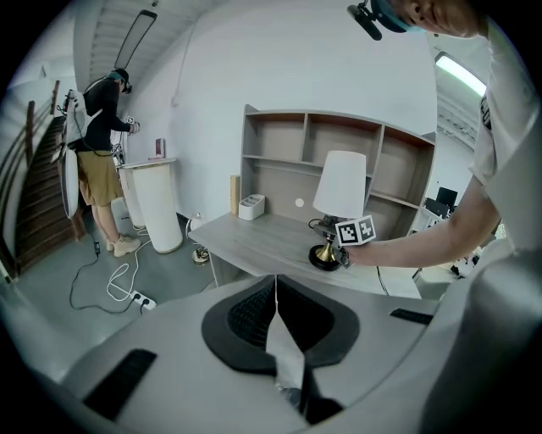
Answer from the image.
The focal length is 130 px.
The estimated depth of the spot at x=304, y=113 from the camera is 0.444 metres.
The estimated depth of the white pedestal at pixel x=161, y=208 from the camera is 0.821 metres.
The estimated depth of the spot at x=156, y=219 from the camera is 0.812 metres.
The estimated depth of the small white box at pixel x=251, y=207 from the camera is 0.678 metres.
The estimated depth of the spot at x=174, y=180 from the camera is 1.204 metres.
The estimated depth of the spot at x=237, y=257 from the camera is 0.450 metres.
